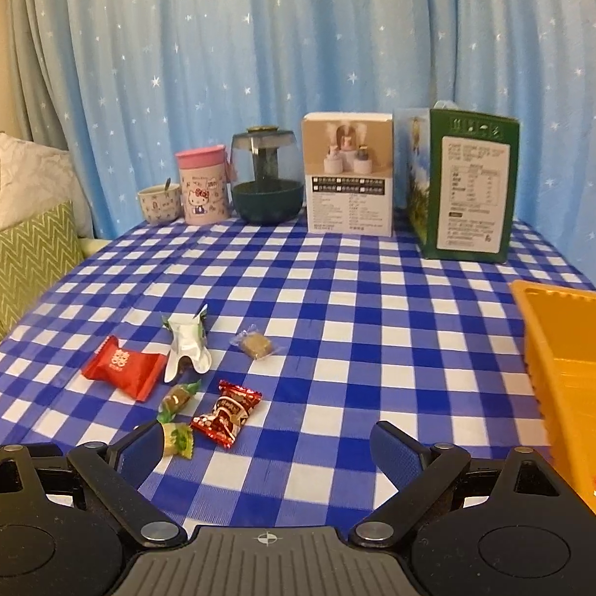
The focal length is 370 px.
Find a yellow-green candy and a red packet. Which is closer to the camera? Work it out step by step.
Yellow-green candy: pixel (179, 439), depth ≈ 24.7 cm
Red packet: pixel (123, 367), depth ≈ 29.6 cm
Comparison: 24.7 < 29.6
Answer: yellow-green candy
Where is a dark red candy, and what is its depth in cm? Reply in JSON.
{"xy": [228, 412], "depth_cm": 25.7}
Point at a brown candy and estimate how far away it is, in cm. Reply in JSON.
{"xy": [255, 344], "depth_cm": 32.5}
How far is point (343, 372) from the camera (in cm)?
29.9
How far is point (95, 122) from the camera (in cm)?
100.5
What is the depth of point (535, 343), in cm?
20.8
